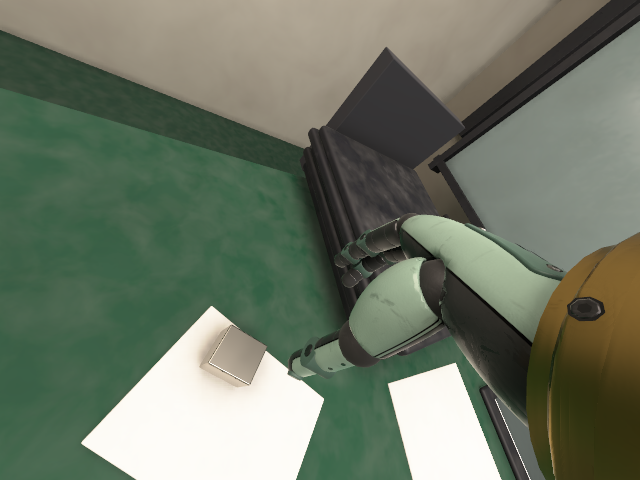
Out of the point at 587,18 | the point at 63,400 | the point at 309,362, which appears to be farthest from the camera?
the point at 587,18

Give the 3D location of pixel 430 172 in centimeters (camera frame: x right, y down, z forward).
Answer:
(95.9, -58.6, 204.3)

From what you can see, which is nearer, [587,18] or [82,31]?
[82,31]

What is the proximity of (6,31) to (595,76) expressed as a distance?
8.259 feet

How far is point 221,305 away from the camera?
0.34m

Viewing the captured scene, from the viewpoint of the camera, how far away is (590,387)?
0.03m

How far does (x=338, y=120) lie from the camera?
1.691 feet

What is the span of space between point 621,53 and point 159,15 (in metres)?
1.96

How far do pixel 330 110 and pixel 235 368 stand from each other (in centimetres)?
193.6

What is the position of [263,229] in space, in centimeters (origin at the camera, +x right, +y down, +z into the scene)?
(-10.7, -2.0, 44.5)

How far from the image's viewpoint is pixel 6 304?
0.726ft

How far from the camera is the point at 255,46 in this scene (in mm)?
1334

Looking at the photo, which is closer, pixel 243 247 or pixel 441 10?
pixel 243 247

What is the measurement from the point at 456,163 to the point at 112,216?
1.50 m

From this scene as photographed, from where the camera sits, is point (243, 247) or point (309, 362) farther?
point (243, 247)

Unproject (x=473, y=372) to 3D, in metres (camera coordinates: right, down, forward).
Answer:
(0.418, 0.361, 0.641)

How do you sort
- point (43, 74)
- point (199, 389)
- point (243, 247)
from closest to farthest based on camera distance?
point (199, 389) → point (243, 247) → point (43, 74)

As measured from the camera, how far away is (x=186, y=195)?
1.259ft

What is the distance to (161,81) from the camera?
4.499 feet

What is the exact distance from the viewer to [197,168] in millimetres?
422

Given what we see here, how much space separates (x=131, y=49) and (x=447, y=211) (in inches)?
88.67

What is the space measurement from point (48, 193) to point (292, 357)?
1.195ft

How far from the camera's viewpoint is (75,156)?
31.5 cm
